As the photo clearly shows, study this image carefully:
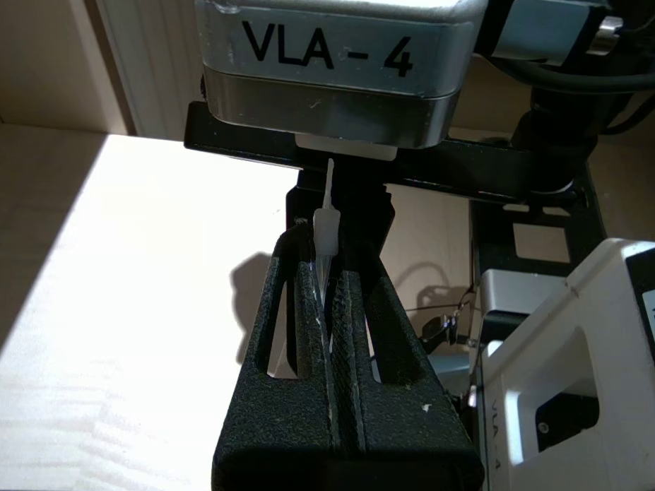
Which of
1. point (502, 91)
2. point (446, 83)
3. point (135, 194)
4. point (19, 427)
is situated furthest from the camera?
point (502, 91)

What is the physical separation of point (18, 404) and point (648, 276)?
0.38 meters

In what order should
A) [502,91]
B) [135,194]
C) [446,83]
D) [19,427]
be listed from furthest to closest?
[502,91]
[135,194]
[19,427]
[446,83]

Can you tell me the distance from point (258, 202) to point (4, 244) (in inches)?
8.06

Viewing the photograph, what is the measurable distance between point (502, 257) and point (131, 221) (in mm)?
405

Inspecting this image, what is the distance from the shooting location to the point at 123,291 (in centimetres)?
32.5

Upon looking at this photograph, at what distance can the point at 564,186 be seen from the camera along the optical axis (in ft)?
1.93

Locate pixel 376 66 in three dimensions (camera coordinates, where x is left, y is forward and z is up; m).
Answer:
(-0.007, 0.067, 0.026)

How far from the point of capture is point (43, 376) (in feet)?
0.93

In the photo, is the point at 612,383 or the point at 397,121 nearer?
the point at 397,121

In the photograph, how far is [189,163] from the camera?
404 millimetres

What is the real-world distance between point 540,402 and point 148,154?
1.368ft

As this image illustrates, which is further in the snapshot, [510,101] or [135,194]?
[510,101]

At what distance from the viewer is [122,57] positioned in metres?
0.37

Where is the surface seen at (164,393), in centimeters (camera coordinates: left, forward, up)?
(10.6, 28.8, -9.6)

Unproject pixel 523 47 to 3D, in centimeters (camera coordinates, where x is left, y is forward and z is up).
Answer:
(-3.0, 7.4, 3.0)

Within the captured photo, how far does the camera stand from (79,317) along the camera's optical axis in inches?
12.21

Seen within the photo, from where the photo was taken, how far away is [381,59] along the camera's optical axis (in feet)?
0.22

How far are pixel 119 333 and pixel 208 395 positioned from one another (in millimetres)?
79

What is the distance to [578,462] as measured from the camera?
0.29m

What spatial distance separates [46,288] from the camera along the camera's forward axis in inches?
12.61

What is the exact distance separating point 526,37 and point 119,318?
1.021 ft
